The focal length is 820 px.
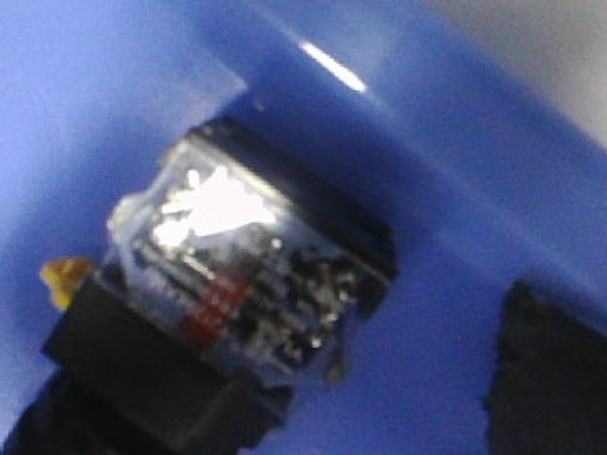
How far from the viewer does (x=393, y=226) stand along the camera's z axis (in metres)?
0.134

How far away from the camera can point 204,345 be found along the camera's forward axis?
0.366ft

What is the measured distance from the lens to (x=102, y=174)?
139mm

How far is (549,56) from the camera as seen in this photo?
0.129 meters

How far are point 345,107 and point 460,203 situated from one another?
0.79 inches

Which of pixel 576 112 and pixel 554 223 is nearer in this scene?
pixel 554 223

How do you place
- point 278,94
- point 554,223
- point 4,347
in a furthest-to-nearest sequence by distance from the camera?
point 4,347, point 278,94, point 554,223

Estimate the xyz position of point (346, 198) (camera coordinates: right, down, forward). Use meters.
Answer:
(0.007, -0.004, 0.125)

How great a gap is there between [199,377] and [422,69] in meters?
0.050

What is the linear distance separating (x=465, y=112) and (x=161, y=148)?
0.055 meters

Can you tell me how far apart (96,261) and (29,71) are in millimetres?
35

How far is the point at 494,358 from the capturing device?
0.139 m

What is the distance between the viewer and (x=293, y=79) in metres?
0.117

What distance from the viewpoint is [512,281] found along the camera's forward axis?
0.127 meters

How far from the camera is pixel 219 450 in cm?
11.7

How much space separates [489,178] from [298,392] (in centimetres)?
5.7

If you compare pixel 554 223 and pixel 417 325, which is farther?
pixel 417 325

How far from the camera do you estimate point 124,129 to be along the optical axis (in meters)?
0.136

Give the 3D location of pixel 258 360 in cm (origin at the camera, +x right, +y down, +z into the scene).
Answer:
(-0.6, 1.8, 11.2)

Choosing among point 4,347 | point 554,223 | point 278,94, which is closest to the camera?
point 554,223

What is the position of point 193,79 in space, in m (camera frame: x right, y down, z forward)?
(-0.018, -0.024, 0.133)

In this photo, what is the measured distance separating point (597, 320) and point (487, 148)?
2.7 centimetres
